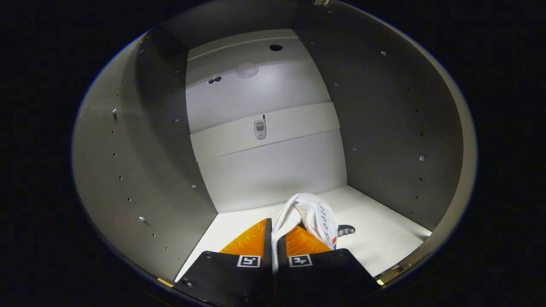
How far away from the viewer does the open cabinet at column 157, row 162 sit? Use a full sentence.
The camera is separated from the open cabinet at column 157, row 162 by 16.5 cm.
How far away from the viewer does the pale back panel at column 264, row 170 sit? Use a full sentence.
The camera is separated from the pale back panel at column 264, row 170 by 30.6 cm.
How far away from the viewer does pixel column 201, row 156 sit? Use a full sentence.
The camera is separated from pixel column 201, row 156 by 29.5 cm.
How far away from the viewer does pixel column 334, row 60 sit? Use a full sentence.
The camera is separated from pixel column 334, row 60 by 18.8 cm.
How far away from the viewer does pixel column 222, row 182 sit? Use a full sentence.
The camera is separated from pixel column 222, row 182 by 30.7 cm.
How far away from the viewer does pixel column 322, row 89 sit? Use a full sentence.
The camera is separated from pixel column 322, row 89 by 28.2 cm.
